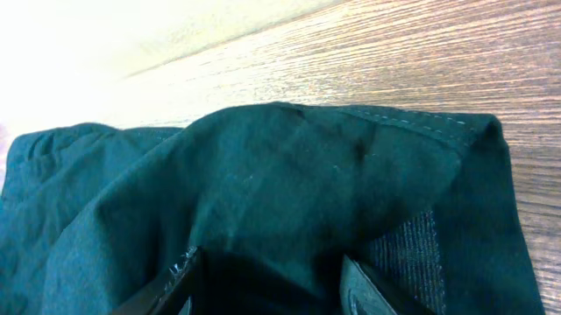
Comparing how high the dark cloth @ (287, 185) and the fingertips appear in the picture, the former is higher.
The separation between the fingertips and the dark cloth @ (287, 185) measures 1 inch.
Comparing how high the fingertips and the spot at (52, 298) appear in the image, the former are higher.
